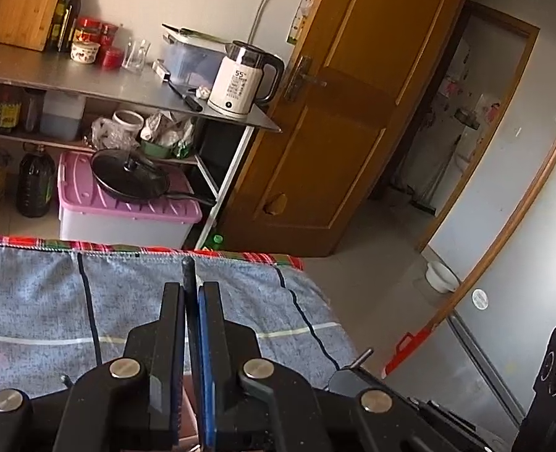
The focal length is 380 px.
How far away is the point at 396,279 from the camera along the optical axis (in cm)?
247.5

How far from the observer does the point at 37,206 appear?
1.364 meters

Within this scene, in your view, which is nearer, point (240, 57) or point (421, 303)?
point (240, 57)

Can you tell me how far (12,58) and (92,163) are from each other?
472 millimetres

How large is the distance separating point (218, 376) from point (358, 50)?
5.106 feet

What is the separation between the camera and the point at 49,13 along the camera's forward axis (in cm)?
100.1

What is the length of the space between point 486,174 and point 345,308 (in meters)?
1.576

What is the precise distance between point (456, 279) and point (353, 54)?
193.9 centimetres

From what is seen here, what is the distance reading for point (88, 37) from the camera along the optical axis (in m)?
1.125

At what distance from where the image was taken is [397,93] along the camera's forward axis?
5.494ft

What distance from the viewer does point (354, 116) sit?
1.633 meters

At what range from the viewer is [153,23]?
1.292 metres

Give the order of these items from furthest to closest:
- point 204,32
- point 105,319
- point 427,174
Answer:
point 427,174 > point 204,32 > point 105,319

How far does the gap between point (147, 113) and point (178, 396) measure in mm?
1612

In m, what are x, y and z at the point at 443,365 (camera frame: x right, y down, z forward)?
(0.507, 0.411, 1.003)

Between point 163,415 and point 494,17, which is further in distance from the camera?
point 494,17

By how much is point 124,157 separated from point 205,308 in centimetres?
135.1

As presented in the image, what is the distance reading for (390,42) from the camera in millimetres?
1460

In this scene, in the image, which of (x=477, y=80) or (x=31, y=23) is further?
(x=477, y=80)

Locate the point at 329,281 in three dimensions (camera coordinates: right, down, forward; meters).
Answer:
(0.290, 0.305, 2.078)

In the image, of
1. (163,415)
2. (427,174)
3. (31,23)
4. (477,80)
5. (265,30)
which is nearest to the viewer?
(163,415)

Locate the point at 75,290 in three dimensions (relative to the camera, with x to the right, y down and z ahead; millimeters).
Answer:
(-252, 88, 430)

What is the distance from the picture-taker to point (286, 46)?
1.646 m
